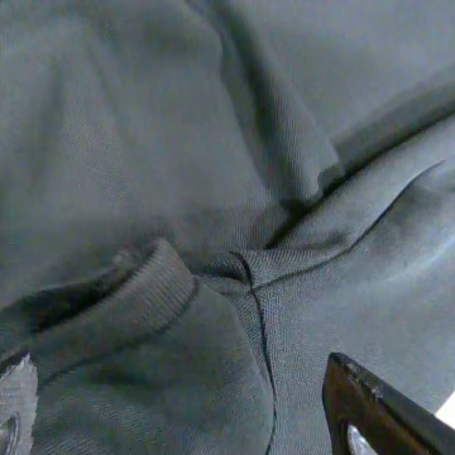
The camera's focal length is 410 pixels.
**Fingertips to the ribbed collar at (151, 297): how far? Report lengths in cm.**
3.9 centimeters

